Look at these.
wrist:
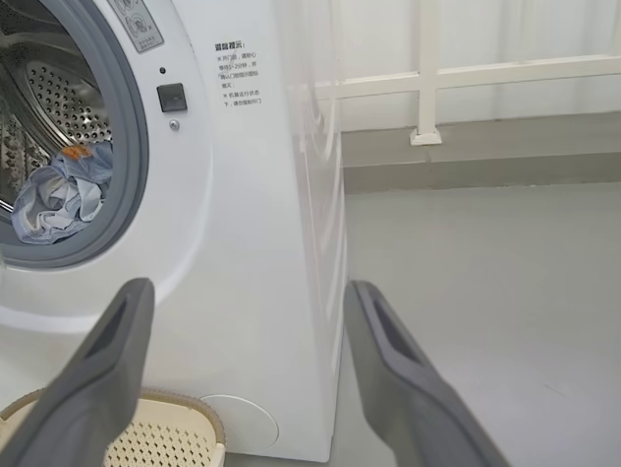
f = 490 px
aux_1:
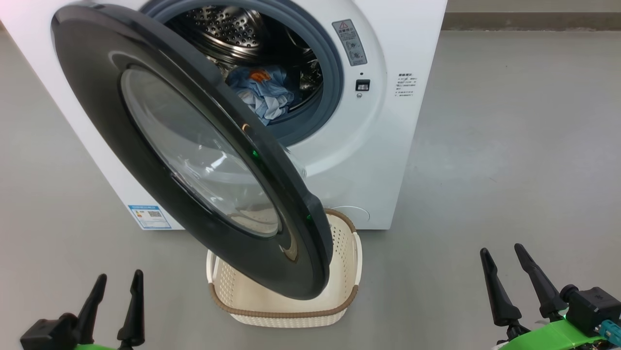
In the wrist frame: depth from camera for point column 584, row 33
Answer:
roughly 1.24 m
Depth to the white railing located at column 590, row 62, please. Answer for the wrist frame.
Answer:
roughly 1.24 m
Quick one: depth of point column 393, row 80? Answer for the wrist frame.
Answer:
roughly 1.30 m
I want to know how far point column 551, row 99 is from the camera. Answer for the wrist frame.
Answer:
roughly 1.35 m
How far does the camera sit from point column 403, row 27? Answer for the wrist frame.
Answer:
roughly 1.28 m
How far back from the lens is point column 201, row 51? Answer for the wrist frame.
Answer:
roughly 0.35 m
